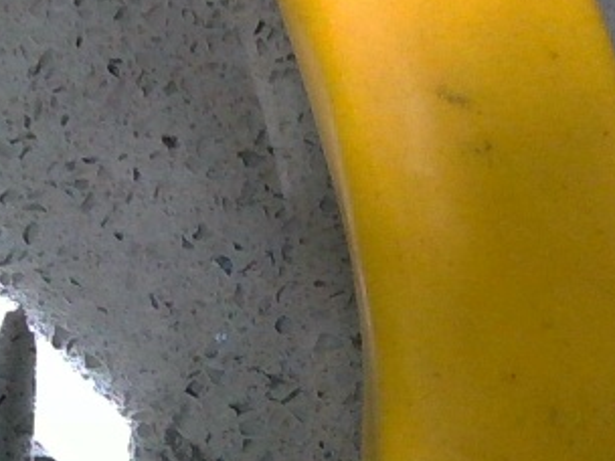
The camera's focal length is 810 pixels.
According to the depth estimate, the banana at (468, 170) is 7.7 centimeters from the camera.
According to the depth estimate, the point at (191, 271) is 11.4 centimeters from the camera.
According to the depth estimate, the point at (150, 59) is 11.4 centimeters from the camera.
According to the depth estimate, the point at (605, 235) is 8.0 centimeters from the camera.
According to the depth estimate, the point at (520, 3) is 8.0 centimeters from the camera.
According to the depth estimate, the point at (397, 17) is 7.8 centimeters from the camera.
